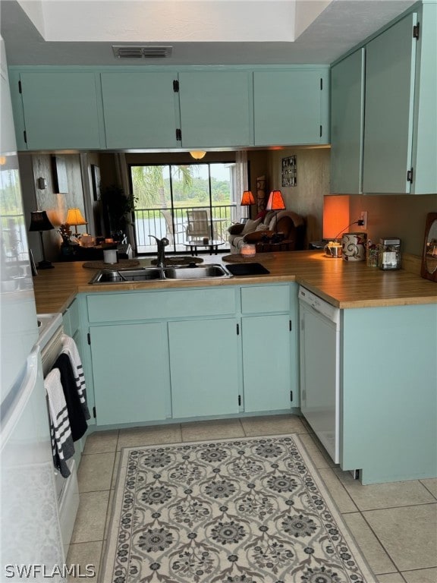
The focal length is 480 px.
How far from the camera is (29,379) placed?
121cm

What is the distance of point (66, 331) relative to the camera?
2422mm

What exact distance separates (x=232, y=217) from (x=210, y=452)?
288 inches

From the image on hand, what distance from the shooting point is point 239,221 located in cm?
973

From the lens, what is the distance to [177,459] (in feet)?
8.70

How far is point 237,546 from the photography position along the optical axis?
6.50 ft

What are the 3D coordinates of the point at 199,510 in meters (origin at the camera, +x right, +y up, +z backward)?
(-0.09, -1.01, -2.22)

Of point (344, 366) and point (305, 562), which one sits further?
point (344, 366)

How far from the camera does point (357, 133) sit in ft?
9.08

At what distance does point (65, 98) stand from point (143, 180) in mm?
4434

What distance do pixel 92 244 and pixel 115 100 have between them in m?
2.78

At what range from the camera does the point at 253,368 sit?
117 inches

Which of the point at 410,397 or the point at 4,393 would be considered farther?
the point at 410,397

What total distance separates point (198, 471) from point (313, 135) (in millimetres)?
2177

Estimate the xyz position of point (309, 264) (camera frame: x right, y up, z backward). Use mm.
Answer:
(592, 176, -3154)

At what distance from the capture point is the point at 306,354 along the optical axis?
2.76 metres

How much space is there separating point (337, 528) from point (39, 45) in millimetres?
2745

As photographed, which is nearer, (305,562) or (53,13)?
(305,562)

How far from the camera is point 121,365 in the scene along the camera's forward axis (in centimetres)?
286

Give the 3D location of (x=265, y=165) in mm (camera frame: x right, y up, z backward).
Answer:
(991, 2623, -10086)

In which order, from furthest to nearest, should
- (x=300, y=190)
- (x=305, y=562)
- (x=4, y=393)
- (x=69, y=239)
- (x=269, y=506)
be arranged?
(x=300, y=190) → (x=69, y=239) → (x=269, y=506) → (x=305, y=562) → (x=4, y=393)

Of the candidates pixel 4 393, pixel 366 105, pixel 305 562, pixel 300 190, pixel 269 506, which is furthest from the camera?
pixel 300 190

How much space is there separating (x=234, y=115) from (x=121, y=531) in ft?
7.90
